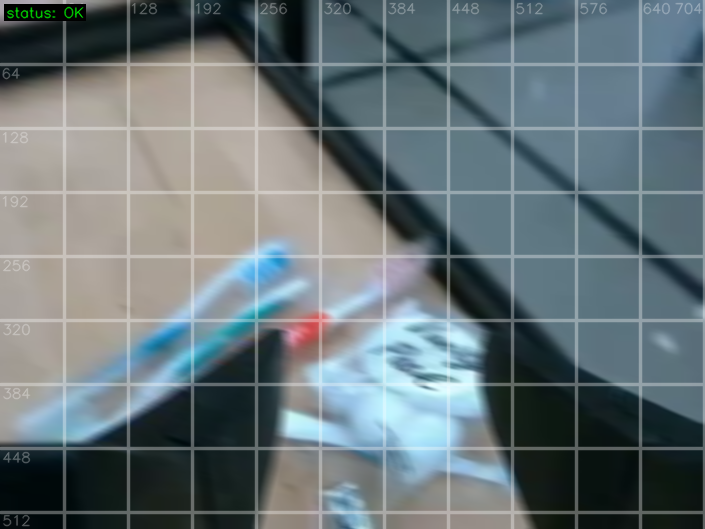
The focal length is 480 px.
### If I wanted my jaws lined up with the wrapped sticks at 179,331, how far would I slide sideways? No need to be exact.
9 cm to the left

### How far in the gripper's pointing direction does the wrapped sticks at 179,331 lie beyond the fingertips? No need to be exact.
about 12 cm

